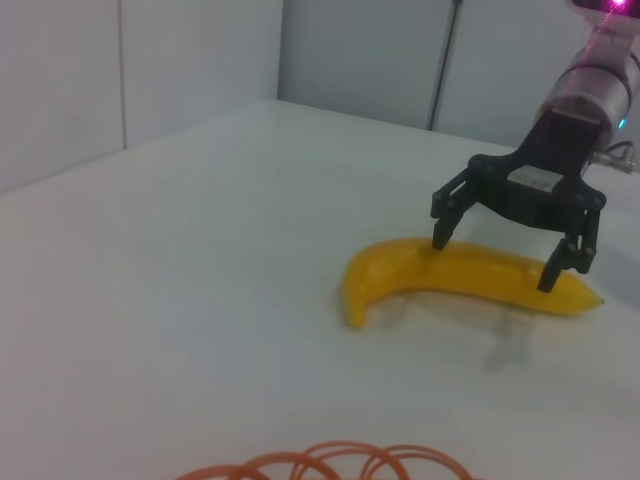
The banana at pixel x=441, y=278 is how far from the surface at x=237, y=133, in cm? Roughly 40.0 centimetres
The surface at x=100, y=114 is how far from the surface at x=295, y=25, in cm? Roughly 40.3 centimetres
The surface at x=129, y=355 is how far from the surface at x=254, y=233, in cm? Roughly 18.6 centimetres
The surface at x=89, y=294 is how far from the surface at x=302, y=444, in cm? Roughly 18.8 centimetres
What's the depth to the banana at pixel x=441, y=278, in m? Roughly 0.460 metres
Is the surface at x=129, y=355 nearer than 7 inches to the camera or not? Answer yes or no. No
